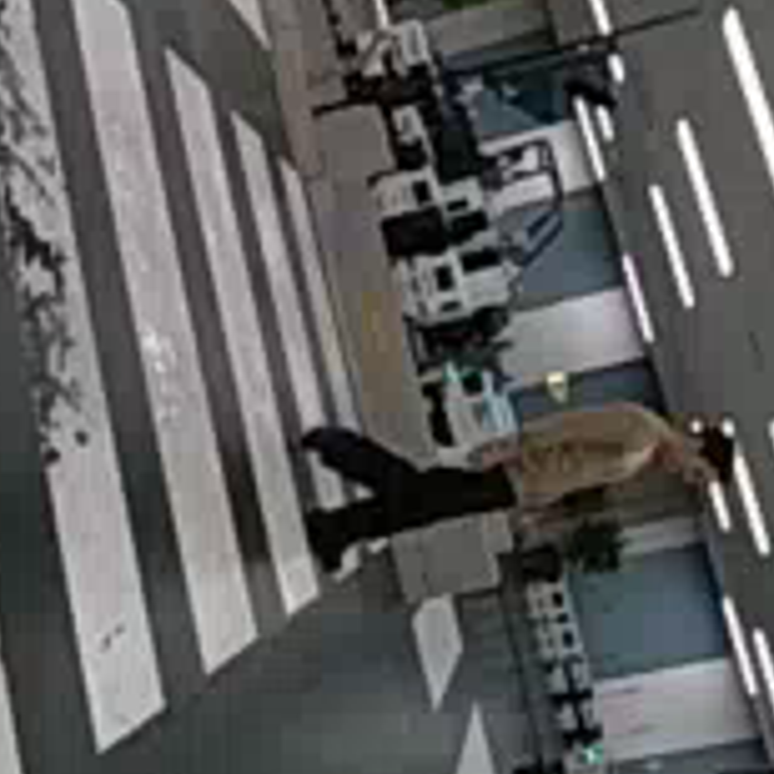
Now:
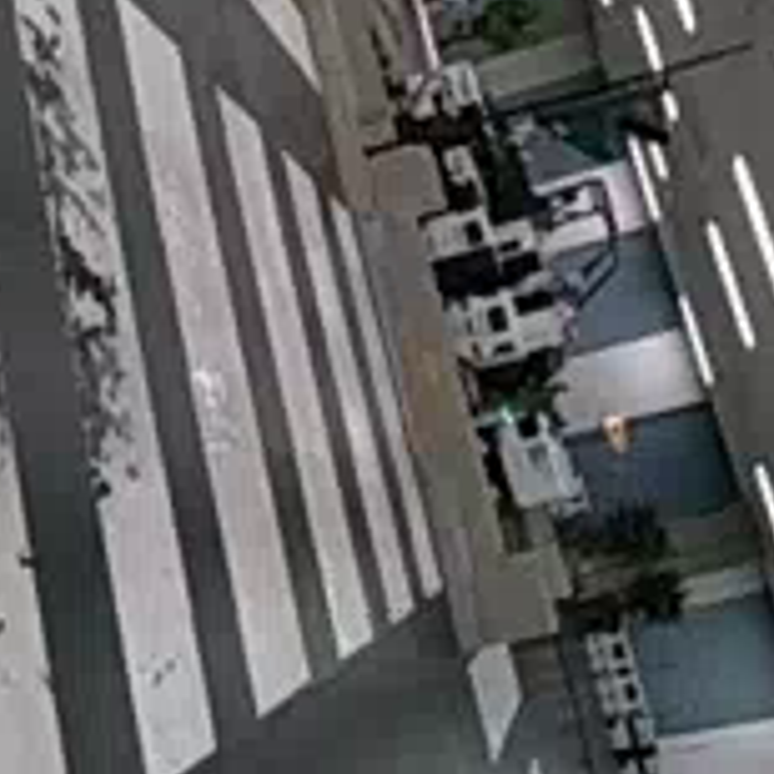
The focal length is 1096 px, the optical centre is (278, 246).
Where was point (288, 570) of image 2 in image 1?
[236, 532]
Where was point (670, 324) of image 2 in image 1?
[613, 282]
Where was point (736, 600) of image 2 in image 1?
[671, 550]
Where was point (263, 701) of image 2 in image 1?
[211, 659]
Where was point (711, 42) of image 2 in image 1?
[658, 6]
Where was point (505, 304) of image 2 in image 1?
[451, 262]
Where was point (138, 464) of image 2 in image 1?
[87, 431]
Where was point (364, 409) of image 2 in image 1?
[311, 369]
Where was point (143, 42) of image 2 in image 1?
[90, 0]
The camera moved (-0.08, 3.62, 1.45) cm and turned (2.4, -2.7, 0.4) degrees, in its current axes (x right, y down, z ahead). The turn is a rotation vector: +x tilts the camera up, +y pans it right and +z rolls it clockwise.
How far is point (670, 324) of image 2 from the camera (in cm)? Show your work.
In image 1: (613, 282)
Lens distortion: small
Corrected for the turn = (613, 282) rotated by (-2.4, 2.7, -0.4) degrees = (672, 326)
Parallax in x = 672 − 670 = 2 px, too small to triangulate
Estimated depth ≈ 1464.0 cm
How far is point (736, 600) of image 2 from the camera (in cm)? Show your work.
In image 1: (671, 550)
Lens distortion: small
Corrected for the turn = (671, 550) rotated by (-2.4, 2.7, -0.4) degrees = (738, 603)
Parallax in y = 603 − 600 = 3 px, too small to triangulate
Estimated depth ≈ 1378.0 cm
